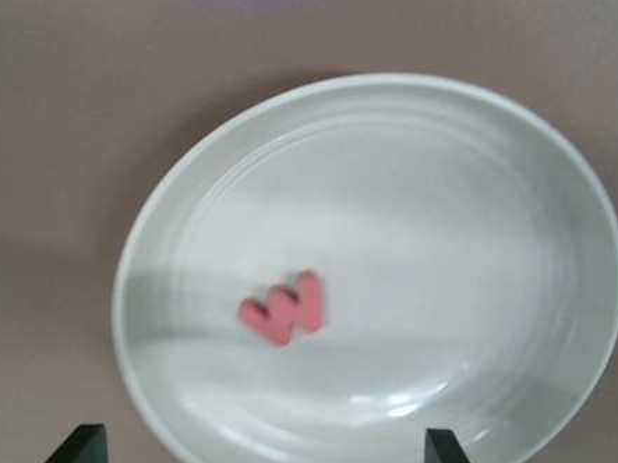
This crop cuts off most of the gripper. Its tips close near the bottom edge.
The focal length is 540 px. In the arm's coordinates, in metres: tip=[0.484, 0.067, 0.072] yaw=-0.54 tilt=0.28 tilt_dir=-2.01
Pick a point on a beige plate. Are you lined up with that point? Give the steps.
Beige plate: pixel (442, 229)
Spot straight below the gripper: (273, 329)
Gap right in the image ≈ 0.069 m
Gap up in the image ≈ 0.040 m
Image right, in the arm's axes = (cos(yaw), sin(yaw)) = (cos(-0.54), sin(-0.54)) = (0.858, -0.514)
Image up, in the arm's axes = (-sin(yaw), cos(yaw)) = (0.514, 0.858)
Move = gap right * image right + gap up * image up = 0.069 * (0.858, -0.514) + 0.040 * (0.514, 0.858) = (0.080, -0.001) m
Goal = tip + move = (0.484, 0.067) + (0.080, -0.001) = (0.564, 0.066) m
Distance to move = sqrt(0.080^2 + (-0.001)^2) = 0.080 m
Lined up (within 0.02 m)? 0.080 >= 0.02, so no
